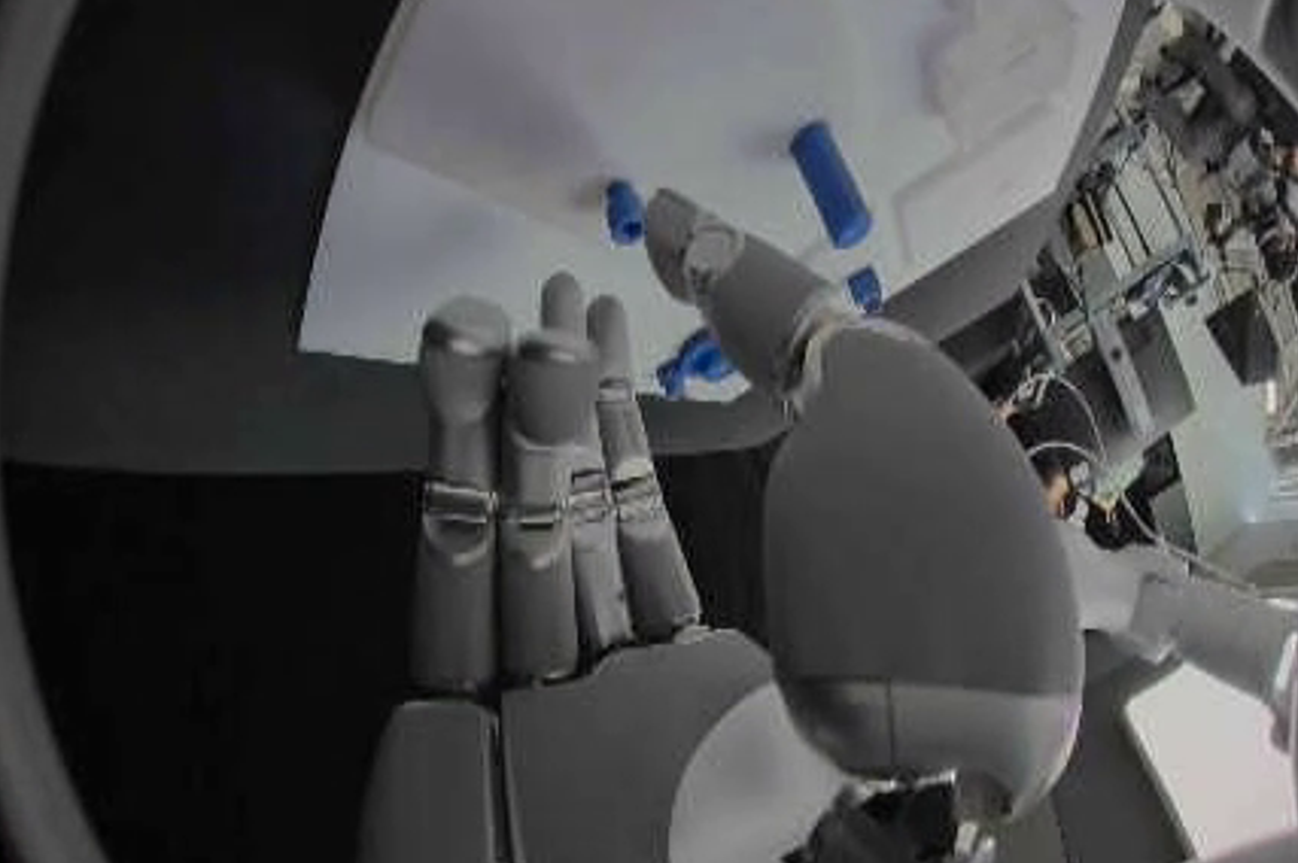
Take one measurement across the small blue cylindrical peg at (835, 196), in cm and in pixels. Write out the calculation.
Physical size ≈ 4.2 cm
Opposite edges: (804, 125), (856, 242)
Size in pixels = √((856 - 804)² + (242 - 125)²) = 128 px
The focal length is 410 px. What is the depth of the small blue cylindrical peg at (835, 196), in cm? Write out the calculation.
Distance from the camera = focal length · physical size / size in pixels = 410 · 4.2 / 128 = 13.5 cm
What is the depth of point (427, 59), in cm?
7.0
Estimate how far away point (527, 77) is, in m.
0.087
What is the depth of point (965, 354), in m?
1.276
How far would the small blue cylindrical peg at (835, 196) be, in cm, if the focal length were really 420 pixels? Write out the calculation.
Distance from the camera = focal length · physical size / size in pixels = 420 · 4.2 / 128 = 13.8 cm
